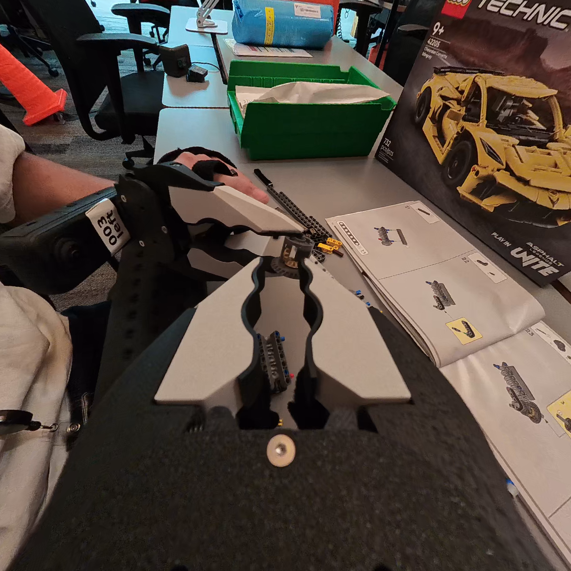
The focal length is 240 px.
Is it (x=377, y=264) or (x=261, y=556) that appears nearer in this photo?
(x=261, y=556)

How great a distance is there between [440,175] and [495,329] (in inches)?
11.01

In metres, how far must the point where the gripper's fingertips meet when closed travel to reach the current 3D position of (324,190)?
0.341

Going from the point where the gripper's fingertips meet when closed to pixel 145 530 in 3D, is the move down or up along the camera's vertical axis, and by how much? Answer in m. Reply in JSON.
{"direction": "down", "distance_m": 0.056}

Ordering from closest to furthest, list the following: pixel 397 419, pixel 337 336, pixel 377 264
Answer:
1. pixel 397 419
2. pixel 337 336
3. pixel 377 264

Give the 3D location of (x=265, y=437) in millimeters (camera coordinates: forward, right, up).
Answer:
(52, -4, -33)

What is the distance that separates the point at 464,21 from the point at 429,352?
45.2cm

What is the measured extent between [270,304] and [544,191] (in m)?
0.390

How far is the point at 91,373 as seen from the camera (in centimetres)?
27.8

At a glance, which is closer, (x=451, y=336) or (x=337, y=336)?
(x=337, y=336)

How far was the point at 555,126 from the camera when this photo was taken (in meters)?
0.290

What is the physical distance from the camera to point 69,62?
2.753 ft

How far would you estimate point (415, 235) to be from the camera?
0.389 meters

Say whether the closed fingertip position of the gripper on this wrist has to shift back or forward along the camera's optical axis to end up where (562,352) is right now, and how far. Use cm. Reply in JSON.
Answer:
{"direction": "forward", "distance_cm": 13.8}

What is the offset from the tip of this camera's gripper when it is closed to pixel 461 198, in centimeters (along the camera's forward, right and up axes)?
(25.2, 29.7, 13.2)

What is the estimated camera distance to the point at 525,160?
32.3 cm

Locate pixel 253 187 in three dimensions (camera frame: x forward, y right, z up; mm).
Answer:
(193, -26, 79)

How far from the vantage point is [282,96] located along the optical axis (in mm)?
401

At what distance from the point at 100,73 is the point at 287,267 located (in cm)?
143.1

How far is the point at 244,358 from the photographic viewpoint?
0.074 metres

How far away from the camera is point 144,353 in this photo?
76mm

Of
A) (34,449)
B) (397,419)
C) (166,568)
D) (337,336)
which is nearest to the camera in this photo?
(166,568)

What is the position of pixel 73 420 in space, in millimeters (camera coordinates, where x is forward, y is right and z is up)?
(232, -205, -131)

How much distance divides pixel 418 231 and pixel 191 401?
427mm

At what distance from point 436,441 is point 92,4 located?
238.06 inches

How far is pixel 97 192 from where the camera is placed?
0.677 feet
